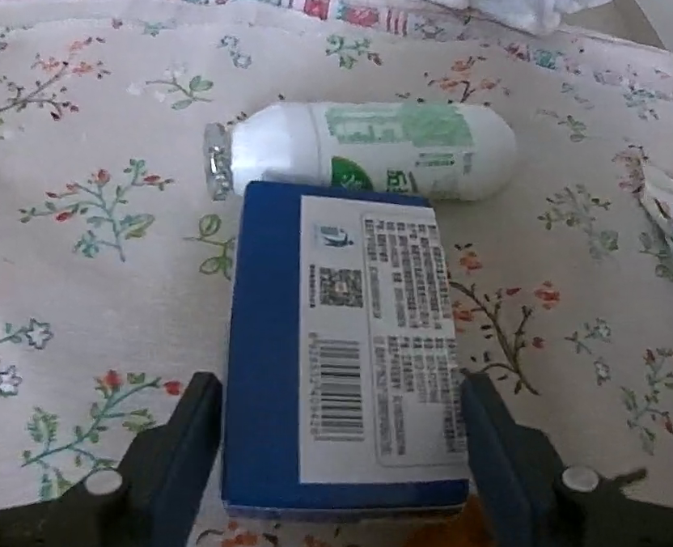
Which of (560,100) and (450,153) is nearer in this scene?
(450,153)

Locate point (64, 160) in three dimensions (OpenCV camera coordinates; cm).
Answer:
(-10.7, -4.4, 17.1)

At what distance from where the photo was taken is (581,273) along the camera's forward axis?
18.9 cm

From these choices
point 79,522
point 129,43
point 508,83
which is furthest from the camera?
point 508,83

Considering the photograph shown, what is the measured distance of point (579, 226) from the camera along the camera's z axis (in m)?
0.202

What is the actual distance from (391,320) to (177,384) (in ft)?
0.216

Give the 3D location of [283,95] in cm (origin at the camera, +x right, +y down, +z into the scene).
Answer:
(-2.4, -7.9, 21.2)

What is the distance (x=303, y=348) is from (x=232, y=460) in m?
0.032

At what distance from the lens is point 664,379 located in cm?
17.0

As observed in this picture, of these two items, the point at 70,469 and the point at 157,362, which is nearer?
the point at 70,469

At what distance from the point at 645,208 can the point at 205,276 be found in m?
0.216

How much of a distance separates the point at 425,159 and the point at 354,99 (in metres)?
0.070

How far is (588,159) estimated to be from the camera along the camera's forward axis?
23.2cm

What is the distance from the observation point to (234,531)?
120mm

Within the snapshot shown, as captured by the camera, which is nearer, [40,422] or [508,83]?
[40,422]

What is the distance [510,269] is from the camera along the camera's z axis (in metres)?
0.183

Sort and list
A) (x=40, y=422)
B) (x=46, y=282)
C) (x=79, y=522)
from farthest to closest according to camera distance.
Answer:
(x=46, y=282)
(x=40, y=422)
(x=79, y=522)

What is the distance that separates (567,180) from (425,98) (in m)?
0.080

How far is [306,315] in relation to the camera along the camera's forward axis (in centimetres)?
12.2

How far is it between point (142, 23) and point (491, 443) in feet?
0.806

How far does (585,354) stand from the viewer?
0.169 meters

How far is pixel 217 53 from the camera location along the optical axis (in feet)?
0.715

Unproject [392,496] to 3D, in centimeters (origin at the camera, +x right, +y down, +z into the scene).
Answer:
(1.2, 4.9, 10.2)
